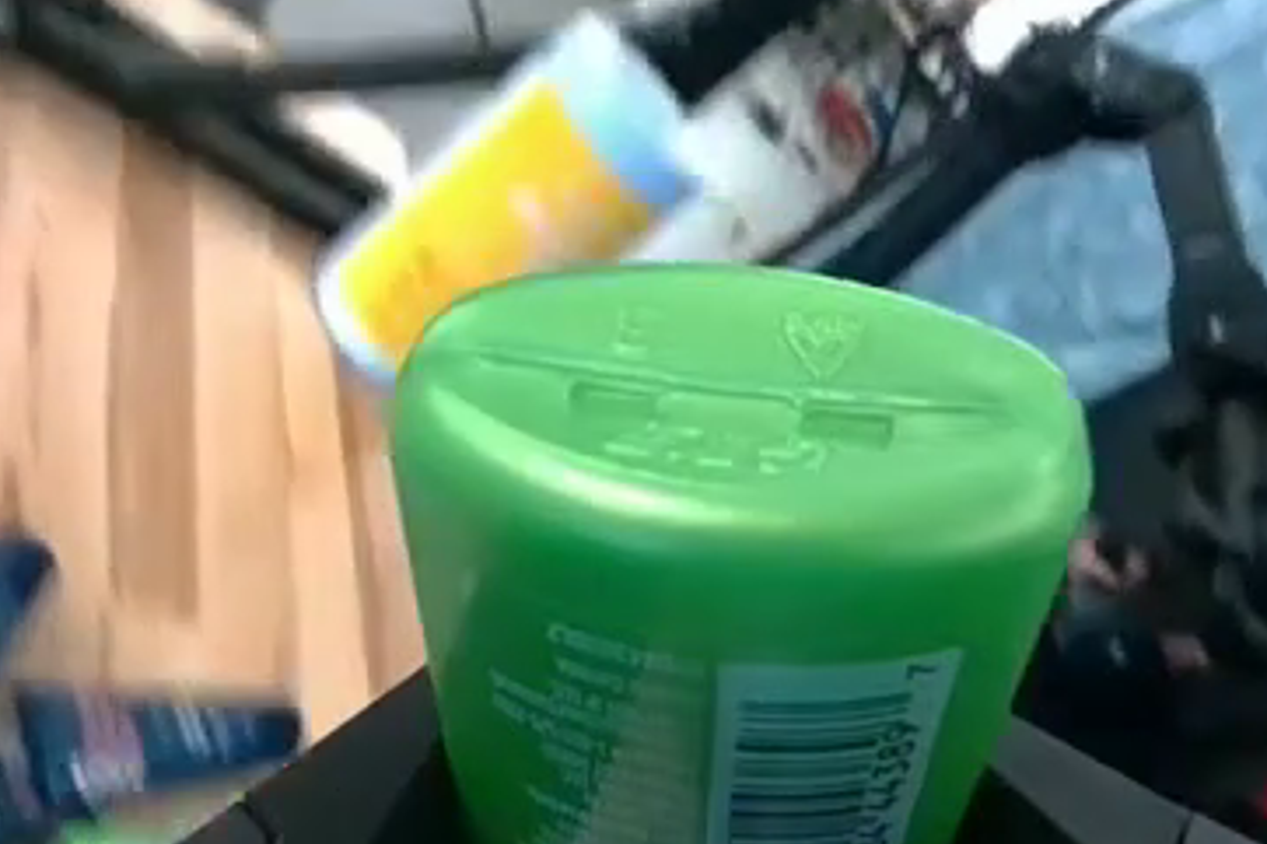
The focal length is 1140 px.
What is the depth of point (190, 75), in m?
0.610
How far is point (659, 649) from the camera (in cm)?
6.5
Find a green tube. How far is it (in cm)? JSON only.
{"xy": [747, 467], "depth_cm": 6.3}
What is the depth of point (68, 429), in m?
0.468
